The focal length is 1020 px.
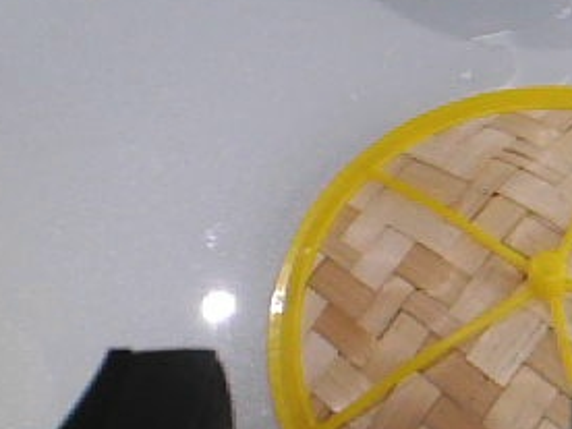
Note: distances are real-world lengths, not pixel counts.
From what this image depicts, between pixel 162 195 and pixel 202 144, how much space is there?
0.107ft

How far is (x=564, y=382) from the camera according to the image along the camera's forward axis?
1.172 ft

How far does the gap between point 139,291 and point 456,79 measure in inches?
7.05

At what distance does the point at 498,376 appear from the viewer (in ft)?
1.194

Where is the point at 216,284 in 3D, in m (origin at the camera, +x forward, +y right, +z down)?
(0.454, -0.030, 0.031)

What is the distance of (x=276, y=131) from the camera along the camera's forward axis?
494 mm

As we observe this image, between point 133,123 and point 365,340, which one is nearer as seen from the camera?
point 365,340

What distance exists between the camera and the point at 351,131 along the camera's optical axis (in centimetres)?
48.5

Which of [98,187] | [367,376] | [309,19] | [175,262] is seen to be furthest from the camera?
[309,19]

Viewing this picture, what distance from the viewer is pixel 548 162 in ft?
1.363

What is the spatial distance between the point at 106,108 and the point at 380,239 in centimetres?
18.0

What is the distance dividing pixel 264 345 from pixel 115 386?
1.112ft

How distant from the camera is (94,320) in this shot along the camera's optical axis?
1.497 ft

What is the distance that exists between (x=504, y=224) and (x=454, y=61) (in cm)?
12.8

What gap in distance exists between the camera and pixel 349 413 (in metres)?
0.382

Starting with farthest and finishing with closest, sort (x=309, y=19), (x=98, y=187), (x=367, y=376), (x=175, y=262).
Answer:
(x=309, y=19) → (x=98, y=187) → (x=175, y=262) → (x=367, y=376)

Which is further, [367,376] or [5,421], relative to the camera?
[5,421]

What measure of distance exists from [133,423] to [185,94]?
1.432 ft

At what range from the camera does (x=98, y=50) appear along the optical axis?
0.549m

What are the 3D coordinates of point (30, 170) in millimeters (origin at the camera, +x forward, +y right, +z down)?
(511, -124, -22)

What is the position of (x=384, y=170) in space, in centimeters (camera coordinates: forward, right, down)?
(43.8, 4.2, -1.9)

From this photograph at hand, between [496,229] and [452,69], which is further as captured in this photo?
[452,69]

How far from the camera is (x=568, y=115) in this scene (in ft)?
1.426
